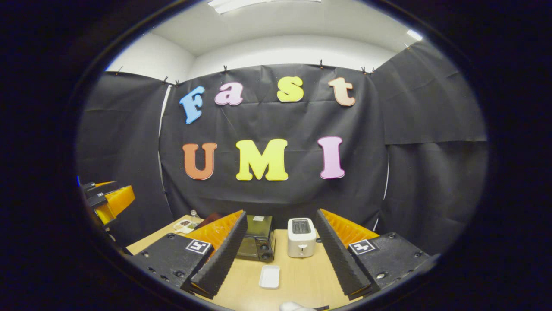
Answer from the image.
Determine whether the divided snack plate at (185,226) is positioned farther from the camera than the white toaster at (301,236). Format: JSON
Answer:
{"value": true}
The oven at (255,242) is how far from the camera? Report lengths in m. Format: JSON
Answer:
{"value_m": 0.452}
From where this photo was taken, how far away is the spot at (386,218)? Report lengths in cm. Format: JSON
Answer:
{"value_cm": 68.2}
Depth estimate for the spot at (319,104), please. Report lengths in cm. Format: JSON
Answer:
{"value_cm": 86.6}
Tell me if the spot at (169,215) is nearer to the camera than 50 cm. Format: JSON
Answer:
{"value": false}
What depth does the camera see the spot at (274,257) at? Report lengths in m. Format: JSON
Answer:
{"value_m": 0.500}
